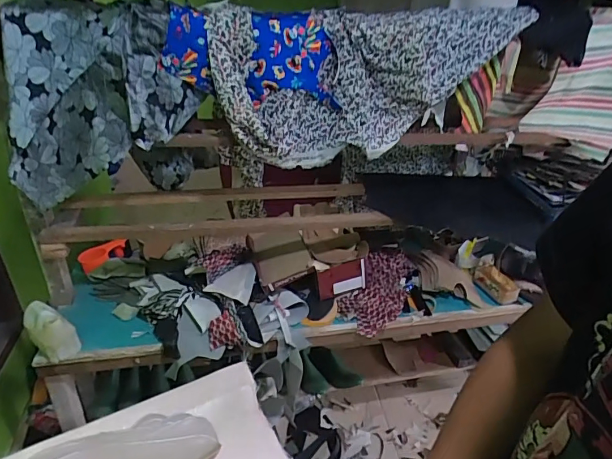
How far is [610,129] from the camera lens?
3.571ft

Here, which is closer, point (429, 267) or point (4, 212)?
point (429, 267)

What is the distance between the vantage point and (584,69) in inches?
40.27

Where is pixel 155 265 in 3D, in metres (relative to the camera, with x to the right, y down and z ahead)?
(-0.396, 0.094, 1.180)

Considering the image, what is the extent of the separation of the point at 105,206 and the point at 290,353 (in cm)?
58.0

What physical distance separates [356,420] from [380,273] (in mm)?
644

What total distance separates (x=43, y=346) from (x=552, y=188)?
1.240 meters

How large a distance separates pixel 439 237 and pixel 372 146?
471mm

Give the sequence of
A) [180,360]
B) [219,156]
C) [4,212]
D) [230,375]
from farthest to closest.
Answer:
[4,212] > [219,156] > [180,360] > [230,375]

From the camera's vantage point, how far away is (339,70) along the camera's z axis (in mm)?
906

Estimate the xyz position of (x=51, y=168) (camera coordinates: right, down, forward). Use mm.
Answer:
(-504, -120, 892)

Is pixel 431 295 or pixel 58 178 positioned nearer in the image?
pixel 58 178

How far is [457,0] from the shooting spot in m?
1.654

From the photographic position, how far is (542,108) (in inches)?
42.23

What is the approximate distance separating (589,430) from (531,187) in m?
1.050

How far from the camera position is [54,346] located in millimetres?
951

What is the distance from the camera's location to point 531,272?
1.295 metres

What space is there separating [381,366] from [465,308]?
37.9cm

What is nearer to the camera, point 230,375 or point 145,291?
point 230,375

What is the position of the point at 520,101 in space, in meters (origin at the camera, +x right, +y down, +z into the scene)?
(0.595, -0.355, 1.229)

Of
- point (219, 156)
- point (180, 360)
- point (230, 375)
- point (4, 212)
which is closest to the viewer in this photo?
point (230, 375)

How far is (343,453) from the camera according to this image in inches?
56.38

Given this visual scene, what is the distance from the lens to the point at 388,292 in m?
1.160
